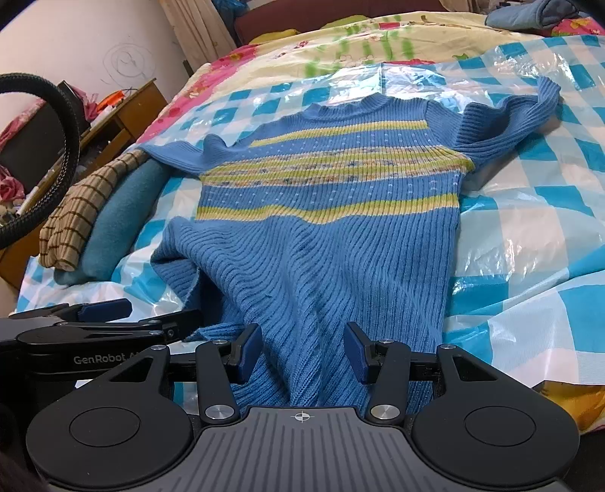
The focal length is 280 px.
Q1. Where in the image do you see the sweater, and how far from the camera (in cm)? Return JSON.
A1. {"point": [324, 211], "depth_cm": 29.2}

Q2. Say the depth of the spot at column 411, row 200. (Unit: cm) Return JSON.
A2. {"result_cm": 24.2}

